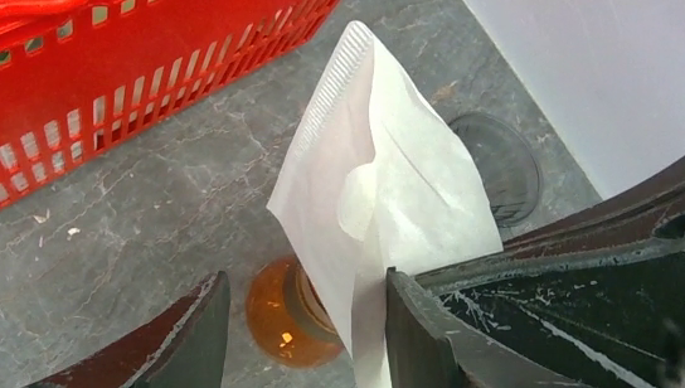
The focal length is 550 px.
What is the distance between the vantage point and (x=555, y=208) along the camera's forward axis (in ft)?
1.927

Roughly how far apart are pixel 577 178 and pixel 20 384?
0.566 meters

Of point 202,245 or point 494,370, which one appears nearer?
point 494,370

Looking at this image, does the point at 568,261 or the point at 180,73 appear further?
the point at 180,73

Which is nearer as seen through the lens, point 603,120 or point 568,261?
point 568,261

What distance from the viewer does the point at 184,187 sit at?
1.448 feet

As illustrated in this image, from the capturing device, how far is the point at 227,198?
0.452m

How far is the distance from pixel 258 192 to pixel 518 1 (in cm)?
40.8

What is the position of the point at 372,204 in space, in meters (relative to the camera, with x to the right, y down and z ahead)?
(0.008, 0.003, 0.147)

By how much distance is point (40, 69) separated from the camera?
0.256 metres

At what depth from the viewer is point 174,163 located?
1.461ft

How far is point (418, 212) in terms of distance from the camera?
0.492 feet

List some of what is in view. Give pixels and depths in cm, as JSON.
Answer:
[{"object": "coffee filter", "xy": [388, 193], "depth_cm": 14.7}]

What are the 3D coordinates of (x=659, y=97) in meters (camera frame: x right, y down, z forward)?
(0.330, -0.100, 0.588)

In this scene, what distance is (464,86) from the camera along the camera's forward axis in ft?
1.989

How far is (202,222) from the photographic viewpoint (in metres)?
0.435

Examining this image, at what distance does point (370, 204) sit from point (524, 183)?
0.372m

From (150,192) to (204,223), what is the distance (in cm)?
5.0
